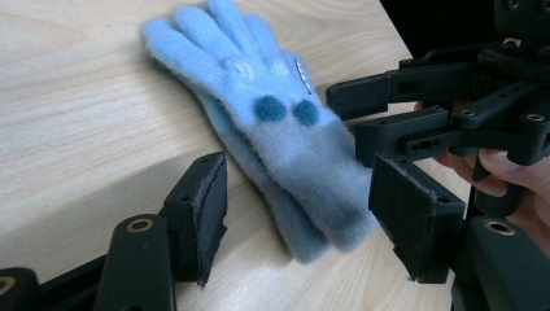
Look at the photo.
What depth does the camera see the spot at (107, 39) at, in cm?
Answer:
10.9
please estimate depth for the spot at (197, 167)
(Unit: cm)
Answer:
8.3
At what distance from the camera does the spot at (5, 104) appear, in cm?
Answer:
8.1
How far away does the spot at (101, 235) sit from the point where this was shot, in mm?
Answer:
84
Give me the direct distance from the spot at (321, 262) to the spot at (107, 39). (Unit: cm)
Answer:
13.4
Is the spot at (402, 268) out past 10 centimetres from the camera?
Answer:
Yes
